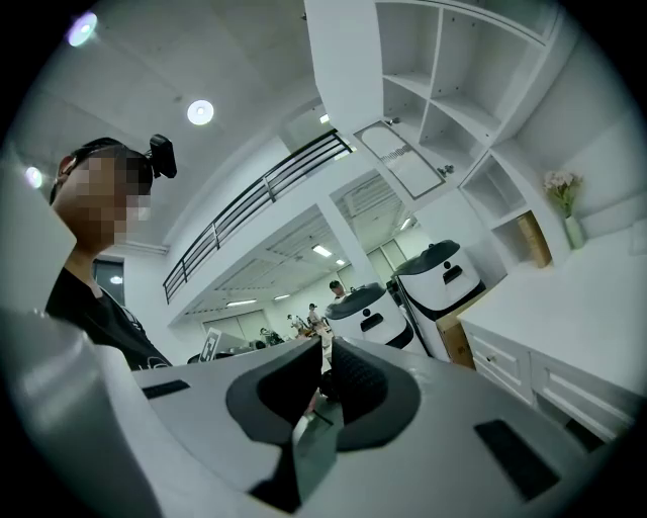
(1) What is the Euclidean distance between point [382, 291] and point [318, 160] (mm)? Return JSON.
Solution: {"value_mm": 2605}
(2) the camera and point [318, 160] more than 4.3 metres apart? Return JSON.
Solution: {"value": false}
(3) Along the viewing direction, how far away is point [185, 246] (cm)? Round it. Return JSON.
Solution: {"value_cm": 361}
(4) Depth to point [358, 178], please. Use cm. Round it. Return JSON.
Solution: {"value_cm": 201}
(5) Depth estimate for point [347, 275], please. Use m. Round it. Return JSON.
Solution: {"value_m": 5.99}
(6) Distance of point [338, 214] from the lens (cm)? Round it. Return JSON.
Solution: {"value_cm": 204}
